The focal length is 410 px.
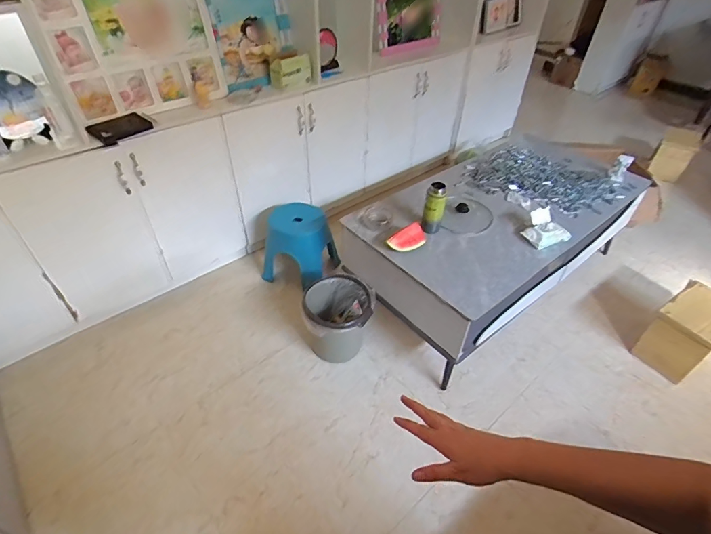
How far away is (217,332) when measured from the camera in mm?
1842

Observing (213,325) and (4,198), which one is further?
(213,325)

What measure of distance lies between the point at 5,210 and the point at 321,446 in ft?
4.462

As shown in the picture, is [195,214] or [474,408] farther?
[195,214]

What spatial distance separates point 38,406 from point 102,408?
230 mm

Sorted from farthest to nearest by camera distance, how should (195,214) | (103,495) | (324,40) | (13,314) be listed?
1. (324,40)
2. (195,214)
3. (13,314)
4. (103,495)

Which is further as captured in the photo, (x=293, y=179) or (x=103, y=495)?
(x=293, y=179)

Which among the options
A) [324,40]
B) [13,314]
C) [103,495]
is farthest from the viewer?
[324,40]

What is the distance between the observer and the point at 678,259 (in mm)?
2197

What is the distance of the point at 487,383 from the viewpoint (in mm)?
1709

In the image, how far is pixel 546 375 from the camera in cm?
169.9

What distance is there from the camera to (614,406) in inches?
64.07

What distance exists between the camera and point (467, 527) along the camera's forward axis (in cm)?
129.2

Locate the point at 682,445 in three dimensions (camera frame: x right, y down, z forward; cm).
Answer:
(122.5, 66.9, 153.1)

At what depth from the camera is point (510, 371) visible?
175.8 centimetres

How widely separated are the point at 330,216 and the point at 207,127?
903 mm

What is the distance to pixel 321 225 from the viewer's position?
2.011m

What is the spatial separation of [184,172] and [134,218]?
0.925 feet

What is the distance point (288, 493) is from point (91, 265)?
3.903ft

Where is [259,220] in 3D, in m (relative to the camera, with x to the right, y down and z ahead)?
(-0.500, -0.242, 2.128)

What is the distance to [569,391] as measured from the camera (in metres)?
1.640

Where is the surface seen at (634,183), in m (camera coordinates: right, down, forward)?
(1.404, -0.420, 2.051)

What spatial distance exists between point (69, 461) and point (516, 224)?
1863 millimetres
